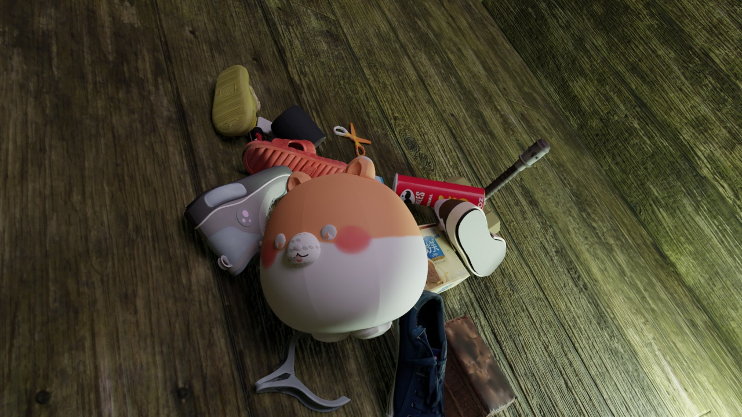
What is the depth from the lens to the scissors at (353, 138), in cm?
137.8
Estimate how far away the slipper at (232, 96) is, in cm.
111.4
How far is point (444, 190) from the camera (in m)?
1.276
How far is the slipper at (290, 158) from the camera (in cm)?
108.8
